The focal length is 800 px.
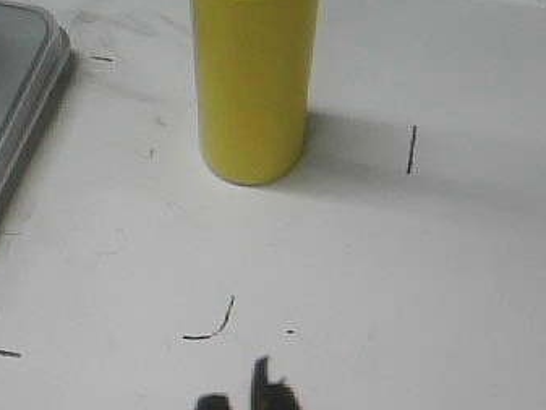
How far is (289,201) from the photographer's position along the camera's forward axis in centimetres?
46.9

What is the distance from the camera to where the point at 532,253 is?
0.455 metres

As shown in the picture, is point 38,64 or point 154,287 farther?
point 38,64

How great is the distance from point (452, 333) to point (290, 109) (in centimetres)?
14.6

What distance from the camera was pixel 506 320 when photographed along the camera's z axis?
43.0cm

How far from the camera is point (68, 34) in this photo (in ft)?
1.763

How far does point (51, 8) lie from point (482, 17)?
297mm

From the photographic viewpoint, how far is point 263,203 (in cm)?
46.7

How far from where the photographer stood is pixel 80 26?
0.542 meters

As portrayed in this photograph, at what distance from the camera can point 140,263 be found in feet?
1.440

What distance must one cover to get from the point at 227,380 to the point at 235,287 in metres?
0.054

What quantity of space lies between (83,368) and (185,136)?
0.161 meters

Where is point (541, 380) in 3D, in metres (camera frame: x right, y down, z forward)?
(0.136, 0.089, 0.411)

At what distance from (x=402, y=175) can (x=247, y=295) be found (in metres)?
0.125

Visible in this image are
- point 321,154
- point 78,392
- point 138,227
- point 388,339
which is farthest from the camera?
point 321,154

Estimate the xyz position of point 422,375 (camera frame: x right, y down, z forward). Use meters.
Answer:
(0.076, 0.087, 0.409)

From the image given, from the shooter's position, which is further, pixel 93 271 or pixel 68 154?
pixel 68 154

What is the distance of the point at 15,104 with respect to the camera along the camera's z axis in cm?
45.1

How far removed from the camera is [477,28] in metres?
0.558

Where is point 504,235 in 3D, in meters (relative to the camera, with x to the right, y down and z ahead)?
(0.131, 0.018, 0.461)

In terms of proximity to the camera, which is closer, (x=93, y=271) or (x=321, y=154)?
(x=93, y=271)

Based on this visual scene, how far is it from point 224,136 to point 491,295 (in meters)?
0.169

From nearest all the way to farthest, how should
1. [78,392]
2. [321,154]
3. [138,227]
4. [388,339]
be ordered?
[78,392], [388,339], [138,227], [321,154]
